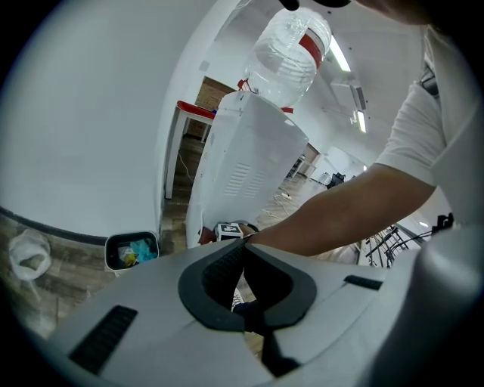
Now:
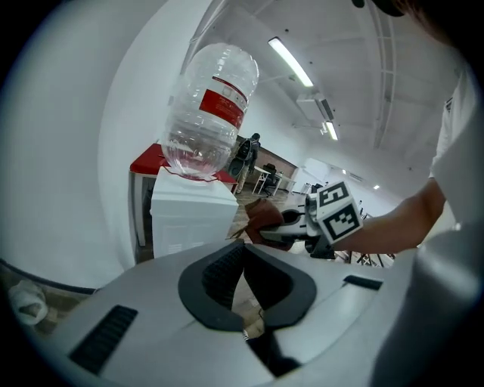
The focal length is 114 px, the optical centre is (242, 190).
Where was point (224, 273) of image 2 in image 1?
on the gripper
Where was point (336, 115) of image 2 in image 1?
[368, 106]
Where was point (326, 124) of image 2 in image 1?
[357, 113]
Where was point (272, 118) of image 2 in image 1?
[303, 97]
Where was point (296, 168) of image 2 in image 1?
[319, 154]
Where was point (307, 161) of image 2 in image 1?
[330, 149]
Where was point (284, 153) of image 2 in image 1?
[309, 136]
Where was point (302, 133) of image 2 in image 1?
[331, 119]
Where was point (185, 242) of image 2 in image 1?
[254, 164]
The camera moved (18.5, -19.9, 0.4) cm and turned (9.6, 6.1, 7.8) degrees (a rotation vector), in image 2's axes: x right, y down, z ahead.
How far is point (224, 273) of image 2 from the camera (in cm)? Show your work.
In image 1: it moves with the camera, so can't triangulate
Depth ≈ 7.5 cm
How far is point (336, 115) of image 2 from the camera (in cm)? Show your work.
In image 1: (368, 106)
Lens distortion: too large to triangulate
Depth ≈ 249.9 cm
